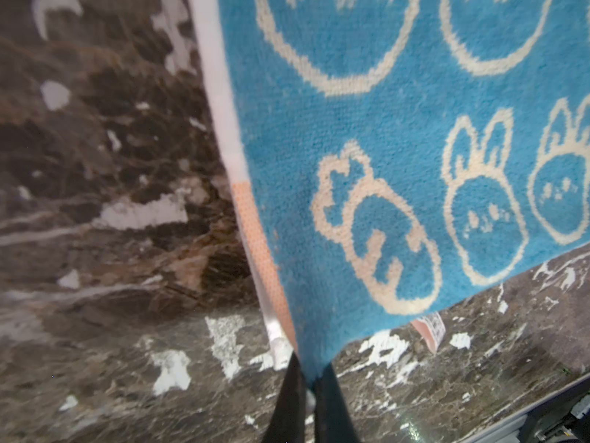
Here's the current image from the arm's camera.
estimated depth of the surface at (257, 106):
74 millimetres
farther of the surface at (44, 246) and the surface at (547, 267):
The surface at (547, 267)
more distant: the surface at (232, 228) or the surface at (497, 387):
The surface at (497, 387)
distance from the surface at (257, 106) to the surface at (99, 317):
87 millimetres
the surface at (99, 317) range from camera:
91 millimetres
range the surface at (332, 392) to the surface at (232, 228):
59 millimetres
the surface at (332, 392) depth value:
70 millimetres
